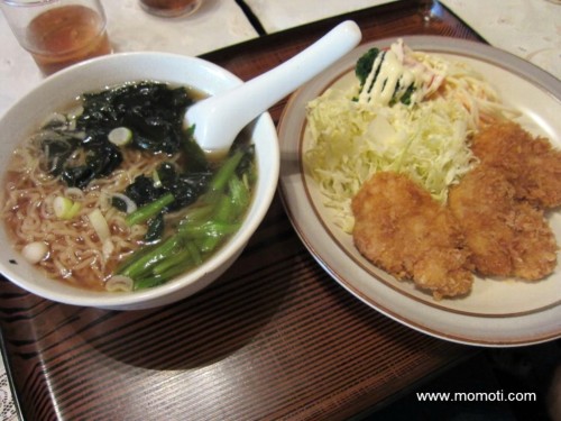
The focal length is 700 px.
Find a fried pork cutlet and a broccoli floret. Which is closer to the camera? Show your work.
Fried pork cutlet: pixel (411, 235), depth ≈ 45.8 cm
Broccoli floret: pixel (366, 64), depth ≈ 52.6 cm
Compare the depths: 45.8 < 52.6
Answer: fried pork cutlet
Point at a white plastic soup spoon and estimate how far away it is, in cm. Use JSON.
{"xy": [265, 90], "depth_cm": 44.6}
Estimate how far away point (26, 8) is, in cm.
52.5
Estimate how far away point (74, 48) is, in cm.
54.1
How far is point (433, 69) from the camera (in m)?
0.538
